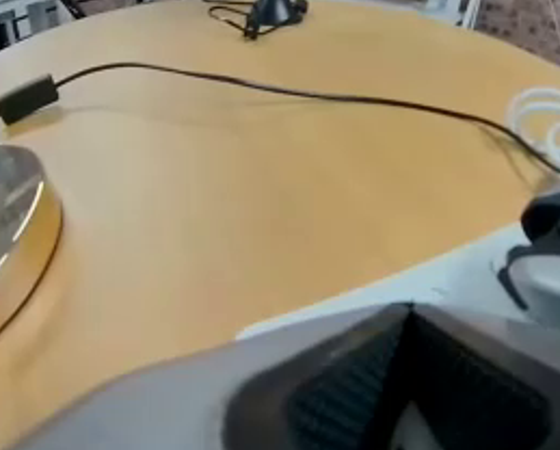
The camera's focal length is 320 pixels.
The 3D distance between pixel (431,243) and pixel (446,14) comes to 49.4 in.
Along the camera's viewing axis, pixel (431,243) is 6.4 in out.
Of pixel (202,5) and pixel (461,46), the one nearer the lens is pixel (461,46).
